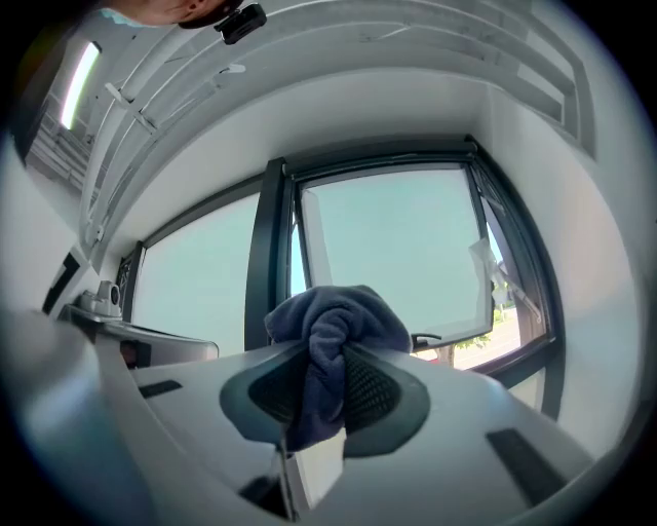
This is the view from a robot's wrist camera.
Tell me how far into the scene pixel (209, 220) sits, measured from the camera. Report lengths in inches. about 29.4 in
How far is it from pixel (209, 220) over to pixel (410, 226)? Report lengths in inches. about 41.1 in
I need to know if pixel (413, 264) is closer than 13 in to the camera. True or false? false
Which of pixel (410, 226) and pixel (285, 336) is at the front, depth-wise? pixel (285, 336)
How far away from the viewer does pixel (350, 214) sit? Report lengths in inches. about 25.5 in
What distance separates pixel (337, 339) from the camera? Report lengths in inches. about 3.7 in
